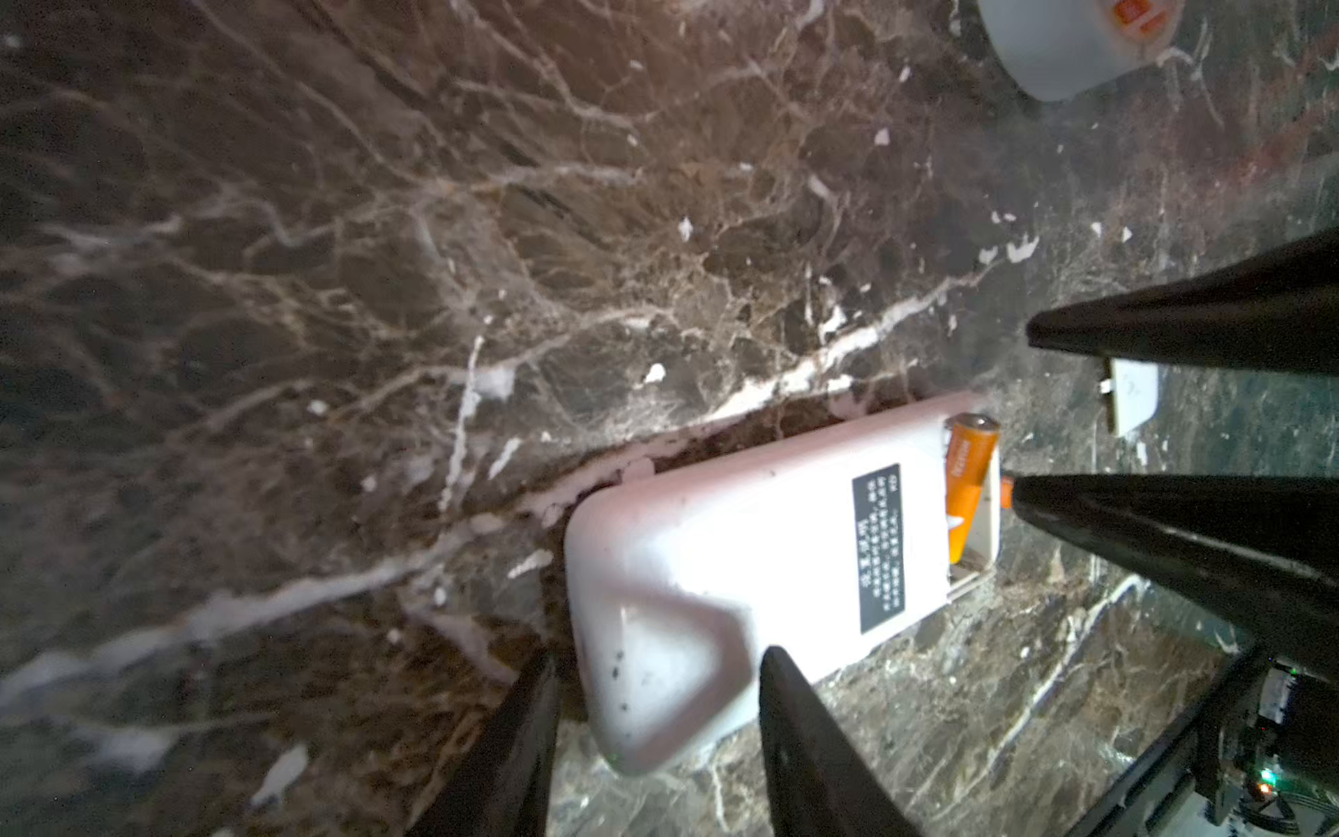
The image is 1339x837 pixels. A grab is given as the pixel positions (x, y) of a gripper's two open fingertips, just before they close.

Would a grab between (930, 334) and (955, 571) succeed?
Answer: No

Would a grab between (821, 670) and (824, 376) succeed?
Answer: Yes

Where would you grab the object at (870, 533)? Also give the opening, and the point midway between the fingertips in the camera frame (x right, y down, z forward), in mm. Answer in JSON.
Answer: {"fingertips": [[792, 381], [811, 675]], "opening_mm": 75, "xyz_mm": [38, 32, 122]}

